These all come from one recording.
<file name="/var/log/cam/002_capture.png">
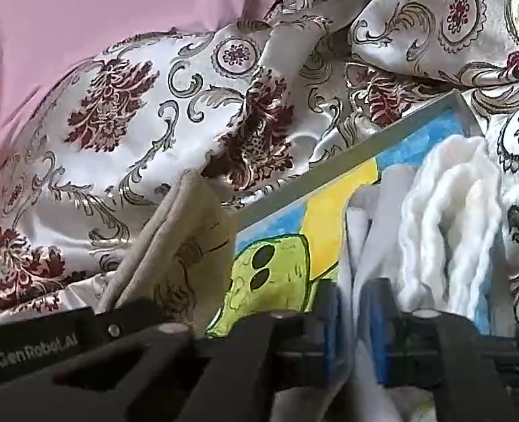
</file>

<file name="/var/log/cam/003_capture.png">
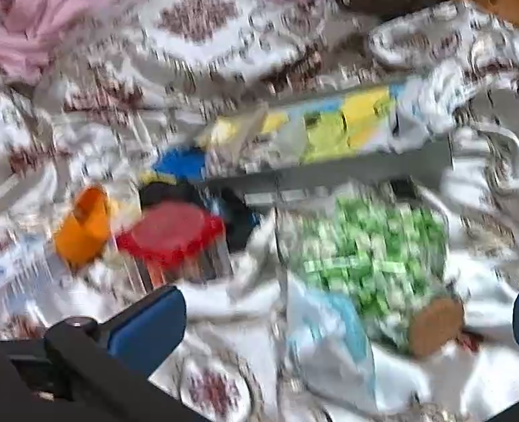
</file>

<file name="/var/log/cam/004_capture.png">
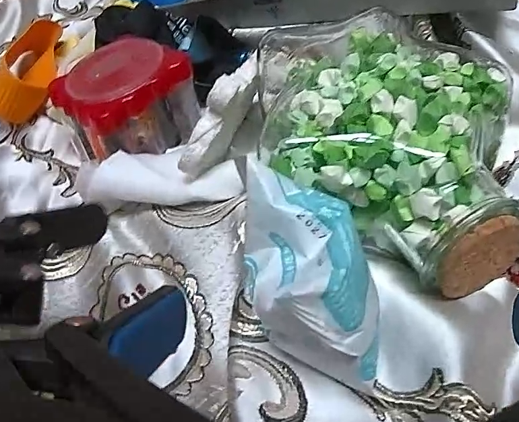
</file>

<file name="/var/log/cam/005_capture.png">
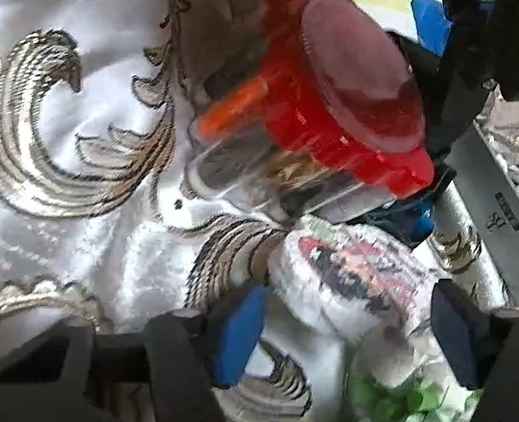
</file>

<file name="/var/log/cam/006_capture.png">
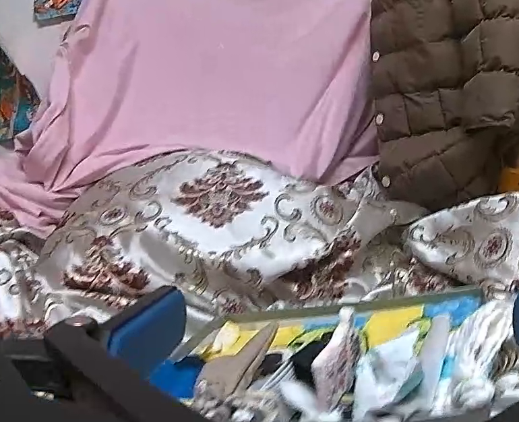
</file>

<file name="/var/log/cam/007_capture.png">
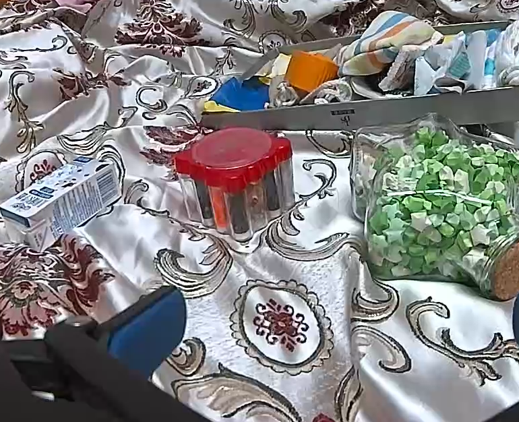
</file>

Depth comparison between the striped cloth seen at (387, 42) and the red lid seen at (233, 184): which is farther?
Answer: the striped cloth
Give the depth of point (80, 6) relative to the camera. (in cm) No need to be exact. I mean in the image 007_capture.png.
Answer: roughly 107 centimetres
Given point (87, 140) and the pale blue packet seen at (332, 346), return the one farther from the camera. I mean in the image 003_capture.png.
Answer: point (87, 140)
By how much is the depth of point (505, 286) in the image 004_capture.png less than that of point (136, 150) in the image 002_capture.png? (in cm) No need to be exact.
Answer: 40 centimetres
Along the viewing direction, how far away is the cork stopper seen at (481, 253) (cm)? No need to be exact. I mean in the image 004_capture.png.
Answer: roughly 20 centimetres
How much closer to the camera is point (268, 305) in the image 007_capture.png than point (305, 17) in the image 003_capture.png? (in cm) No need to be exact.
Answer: 67 centimetres
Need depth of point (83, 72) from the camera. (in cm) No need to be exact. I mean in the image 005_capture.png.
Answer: roughly 15 centimetres
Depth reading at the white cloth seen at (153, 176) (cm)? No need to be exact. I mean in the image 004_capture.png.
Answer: roughly 28 centimetres
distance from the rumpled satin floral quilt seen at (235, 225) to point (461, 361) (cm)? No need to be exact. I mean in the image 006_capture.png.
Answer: roughly 57 centimetres
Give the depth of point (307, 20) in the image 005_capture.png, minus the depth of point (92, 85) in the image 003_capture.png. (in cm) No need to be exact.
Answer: -74 centimetres
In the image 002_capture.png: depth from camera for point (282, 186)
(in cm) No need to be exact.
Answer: roughly 39 centimetres
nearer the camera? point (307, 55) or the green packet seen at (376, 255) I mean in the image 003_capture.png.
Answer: the green packet seen at (376, 255)
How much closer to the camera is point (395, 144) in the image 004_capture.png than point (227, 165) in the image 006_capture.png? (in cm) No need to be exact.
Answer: 82 centimetres
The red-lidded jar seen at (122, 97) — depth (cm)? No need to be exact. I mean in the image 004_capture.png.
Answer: roughly 30 centimetres
